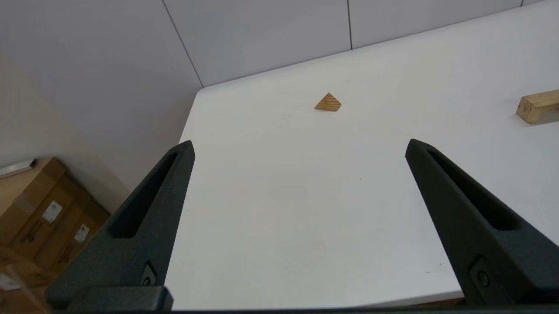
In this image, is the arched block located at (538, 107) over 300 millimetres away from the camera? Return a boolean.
true

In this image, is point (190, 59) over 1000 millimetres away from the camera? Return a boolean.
false

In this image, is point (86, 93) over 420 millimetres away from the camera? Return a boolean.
true

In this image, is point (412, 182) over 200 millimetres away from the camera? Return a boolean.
true

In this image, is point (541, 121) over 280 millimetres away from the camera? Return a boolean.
true

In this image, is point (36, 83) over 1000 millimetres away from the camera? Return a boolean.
false

